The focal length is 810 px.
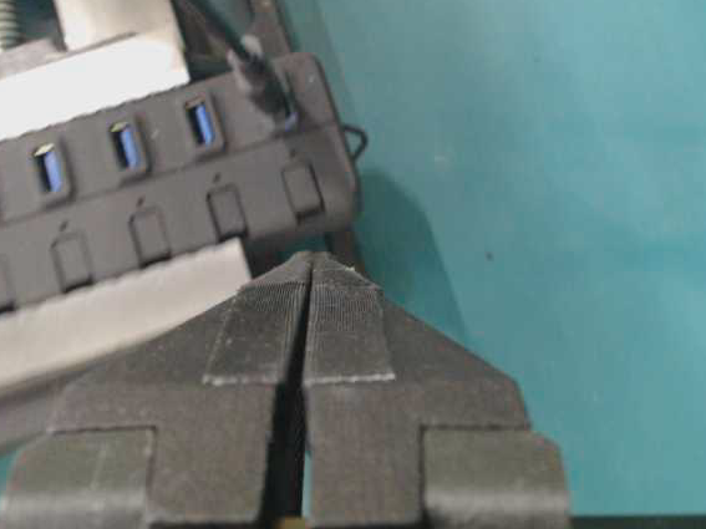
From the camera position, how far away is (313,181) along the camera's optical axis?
211mm

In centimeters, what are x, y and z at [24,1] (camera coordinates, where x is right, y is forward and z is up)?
(-10.8, 26.4, 8.6)

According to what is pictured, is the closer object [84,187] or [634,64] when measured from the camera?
[84,187]

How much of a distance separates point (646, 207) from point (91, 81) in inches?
6.87

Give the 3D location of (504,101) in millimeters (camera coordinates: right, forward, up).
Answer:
(51, 271, 54)

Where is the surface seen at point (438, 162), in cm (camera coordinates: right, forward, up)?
(2.8, 26.8, 3.4)

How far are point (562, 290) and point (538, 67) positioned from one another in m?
0.076

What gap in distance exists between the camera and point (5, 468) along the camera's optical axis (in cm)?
25.3

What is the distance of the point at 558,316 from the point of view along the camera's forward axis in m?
0.257

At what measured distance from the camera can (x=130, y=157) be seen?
21.2cm

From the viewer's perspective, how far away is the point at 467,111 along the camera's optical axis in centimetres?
27.0

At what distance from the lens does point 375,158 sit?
26.8 cm

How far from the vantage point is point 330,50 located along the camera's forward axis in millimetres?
276

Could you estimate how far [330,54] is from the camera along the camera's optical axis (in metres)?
0.275

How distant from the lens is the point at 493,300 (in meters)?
0.259

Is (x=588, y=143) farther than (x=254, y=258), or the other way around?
(x=588, y=143)

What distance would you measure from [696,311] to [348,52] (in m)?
0.141

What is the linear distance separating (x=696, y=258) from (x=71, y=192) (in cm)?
19.0

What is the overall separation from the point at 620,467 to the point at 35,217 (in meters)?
0.185

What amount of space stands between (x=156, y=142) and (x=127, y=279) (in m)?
0.037
